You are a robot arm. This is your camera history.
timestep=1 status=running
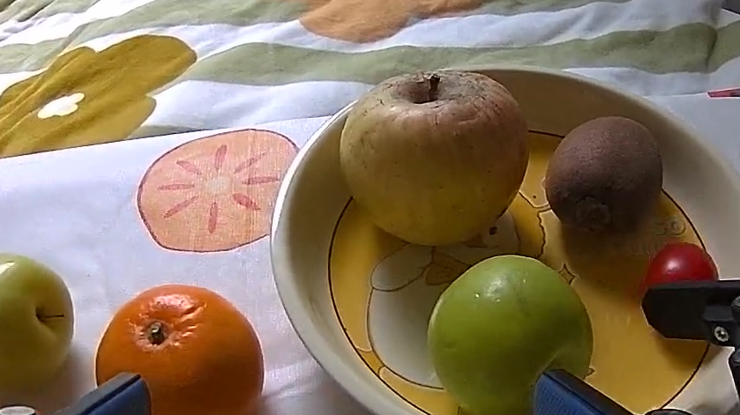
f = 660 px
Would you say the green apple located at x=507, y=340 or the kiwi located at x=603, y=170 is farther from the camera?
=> the kiwi
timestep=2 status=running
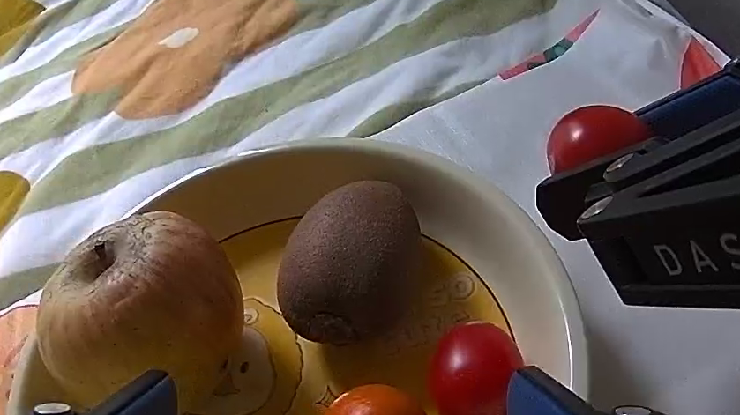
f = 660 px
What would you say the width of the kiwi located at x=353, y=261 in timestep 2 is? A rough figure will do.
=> 0.05 m
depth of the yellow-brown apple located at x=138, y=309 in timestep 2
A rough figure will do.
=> 0.19 m
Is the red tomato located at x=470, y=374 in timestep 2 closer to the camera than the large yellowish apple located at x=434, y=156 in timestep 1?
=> yes
